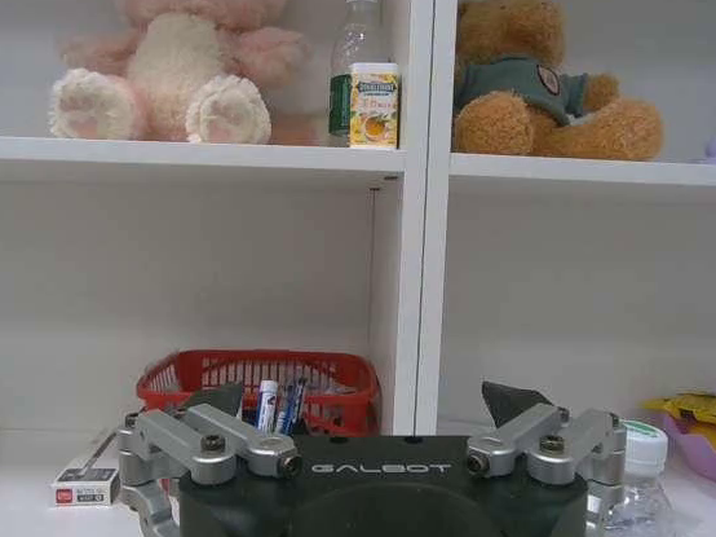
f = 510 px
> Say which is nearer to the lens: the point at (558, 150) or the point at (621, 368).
the point at (558, 150)
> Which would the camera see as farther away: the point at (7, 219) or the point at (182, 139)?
the point at (7, 219)
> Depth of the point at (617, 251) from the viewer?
27.1 in
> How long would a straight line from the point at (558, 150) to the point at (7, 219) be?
26.0 in
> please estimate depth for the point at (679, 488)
22.8 in
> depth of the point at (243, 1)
20.8 in
